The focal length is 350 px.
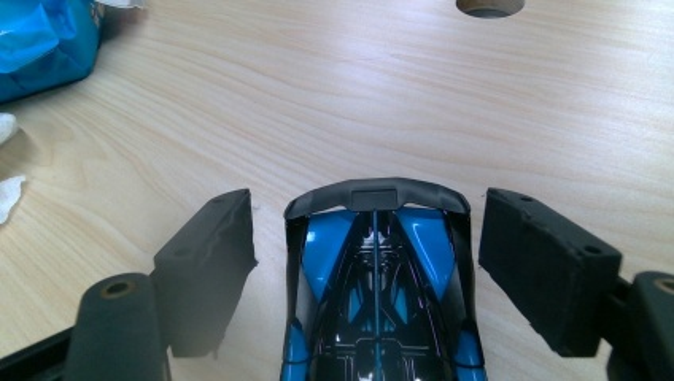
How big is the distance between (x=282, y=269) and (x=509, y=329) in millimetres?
94

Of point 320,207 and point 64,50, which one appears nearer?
point 320,207

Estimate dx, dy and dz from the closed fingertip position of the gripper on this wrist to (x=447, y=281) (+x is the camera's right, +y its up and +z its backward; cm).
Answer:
(2.7, -2.3, 0.2)

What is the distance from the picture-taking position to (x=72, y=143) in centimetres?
22.9

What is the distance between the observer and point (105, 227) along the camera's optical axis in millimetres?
182

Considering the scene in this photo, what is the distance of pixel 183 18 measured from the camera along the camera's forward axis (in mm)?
320

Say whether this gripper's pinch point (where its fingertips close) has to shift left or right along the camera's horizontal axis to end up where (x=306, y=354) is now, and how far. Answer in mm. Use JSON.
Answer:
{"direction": "left", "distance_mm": 18}

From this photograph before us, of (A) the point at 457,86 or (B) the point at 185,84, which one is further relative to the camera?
(B) the point at 185,84

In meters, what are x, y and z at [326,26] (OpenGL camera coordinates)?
(-0.008, 0.131, -0.275)

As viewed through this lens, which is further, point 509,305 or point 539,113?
point 539,113

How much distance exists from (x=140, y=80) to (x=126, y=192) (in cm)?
11.6

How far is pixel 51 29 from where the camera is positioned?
24.6cm

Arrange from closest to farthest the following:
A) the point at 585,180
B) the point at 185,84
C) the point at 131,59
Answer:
the point at 585,180, the point at 185,84, the point at 131,59

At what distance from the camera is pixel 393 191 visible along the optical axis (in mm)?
131

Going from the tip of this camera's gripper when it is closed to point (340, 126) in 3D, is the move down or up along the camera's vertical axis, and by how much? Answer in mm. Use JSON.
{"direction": "up", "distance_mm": 44}

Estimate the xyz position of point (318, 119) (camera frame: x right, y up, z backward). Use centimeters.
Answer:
(-1.1, 4.2, -20.9)

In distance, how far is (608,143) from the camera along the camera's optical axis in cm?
17.0

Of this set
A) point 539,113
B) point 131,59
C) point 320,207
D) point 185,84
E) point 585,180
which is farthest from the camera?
point 131,59

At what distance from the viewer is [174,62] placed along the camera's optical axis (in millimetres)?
273

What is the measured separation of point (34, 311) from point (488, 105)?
0.25m

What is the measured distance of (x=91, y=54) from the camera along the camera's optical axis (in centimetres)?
27.9

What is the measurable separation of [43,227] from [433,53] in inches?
10.12

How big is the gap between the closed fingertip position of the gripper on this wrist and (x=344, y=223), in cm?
1.6

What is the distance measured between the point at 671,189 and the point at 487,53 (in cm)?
12.6

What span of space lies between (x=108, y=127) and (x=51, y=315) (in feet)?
0.42

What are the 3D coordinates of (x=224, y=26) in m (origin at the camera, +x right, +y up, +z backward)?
(-0.097, 0.142, -0.298)

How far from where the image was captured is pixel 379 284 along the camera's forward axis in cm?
11.1
